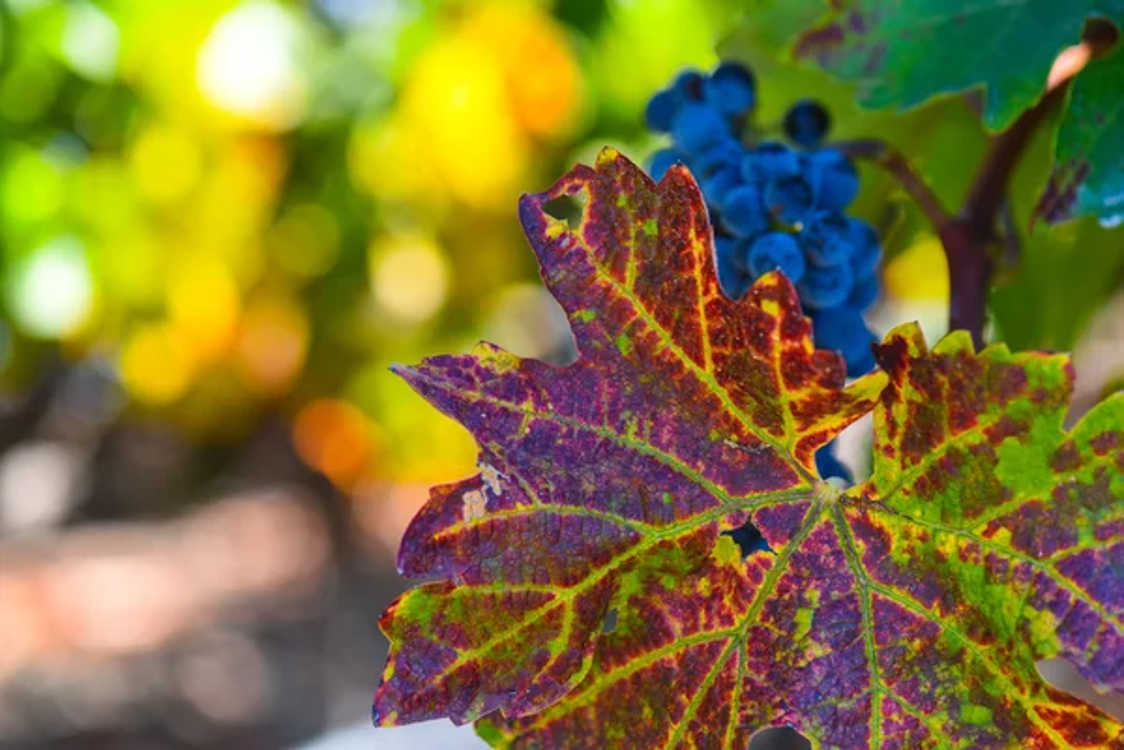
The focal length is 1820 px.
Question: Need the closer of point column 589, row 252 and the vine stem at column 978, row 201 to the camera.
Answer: point column 589, row 252

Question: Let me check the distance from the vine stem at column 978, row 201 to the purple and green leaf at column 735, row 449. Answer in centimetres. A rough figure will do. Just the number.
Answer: 9

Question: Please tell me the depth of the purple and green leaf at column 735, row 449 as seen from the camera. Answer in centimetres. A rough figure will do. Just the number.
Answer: 32

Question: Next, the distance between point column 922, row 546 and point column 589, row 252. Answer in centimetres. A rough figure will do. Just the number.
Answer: 8

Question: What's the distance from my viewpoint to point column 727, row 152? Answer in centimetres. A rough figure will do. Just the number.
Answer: 38

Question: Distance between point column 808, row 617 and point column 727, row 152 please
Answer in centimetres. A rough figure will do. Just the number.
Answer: 11

